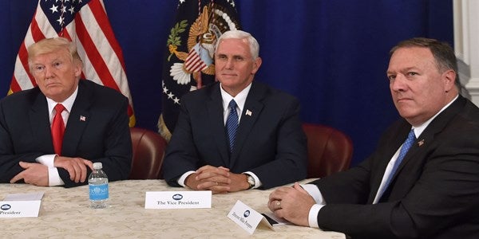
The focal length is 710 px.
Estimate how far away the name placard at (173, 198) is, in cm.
291.2
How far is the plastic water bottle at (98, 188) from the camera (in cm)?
294.7
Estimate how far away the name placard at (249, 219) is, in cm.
259.4
